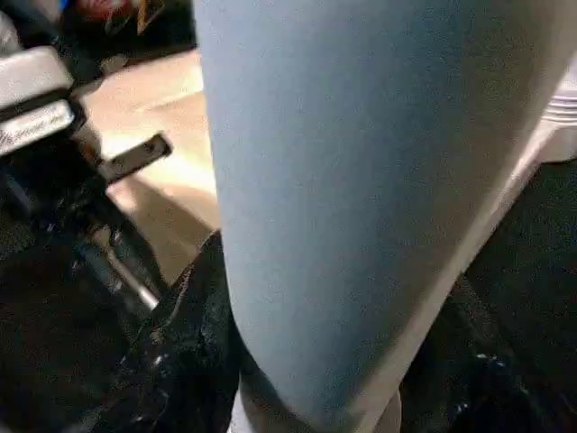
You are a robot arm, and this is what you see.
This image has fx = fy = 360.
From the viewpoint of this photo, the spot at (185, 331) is 6.4 centimeters away.
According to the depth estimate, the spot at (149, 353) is 6.0 centimeters from the camera.
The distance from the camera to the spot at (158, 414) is 5.4 centimeters.
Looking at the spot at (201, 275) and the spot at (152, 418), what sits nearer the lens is the spot at (152, 418).
